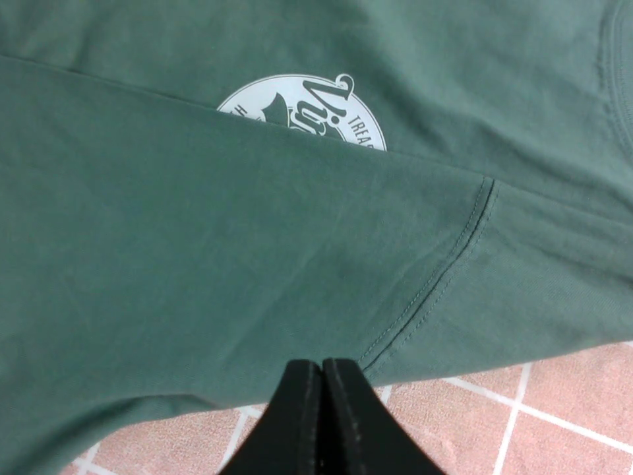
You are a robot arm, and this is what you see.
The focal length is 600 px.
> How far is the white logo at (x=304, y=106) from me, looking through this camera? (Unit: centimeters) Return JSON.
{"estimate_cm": 28}
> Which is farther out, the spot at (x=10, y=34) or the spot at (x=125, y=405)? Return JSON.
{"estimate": "spot at (x=10, y=34)"}
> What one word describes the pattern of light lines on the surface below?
Grid
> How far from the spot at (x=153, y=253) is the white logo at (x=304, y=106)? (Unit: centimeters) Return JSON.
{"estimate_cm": 10}
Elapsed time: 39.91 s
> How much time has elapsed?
39.91 seconds
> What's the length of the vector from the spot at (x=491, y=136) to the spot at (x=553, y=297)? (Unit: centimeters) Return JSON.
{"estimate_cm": 8}
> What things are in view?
A green garment with a printed logo, a tiled surface and a dark gripper are in view.
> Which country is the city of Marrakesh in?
Marrakesh is in Morocco.
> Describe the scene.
A piece of green clothing lies partly folded over a pinkish tiled surface. Part of a rounded white print shows near the top, cut off by a fold. A dark gripper reaches in from the bottom edge.
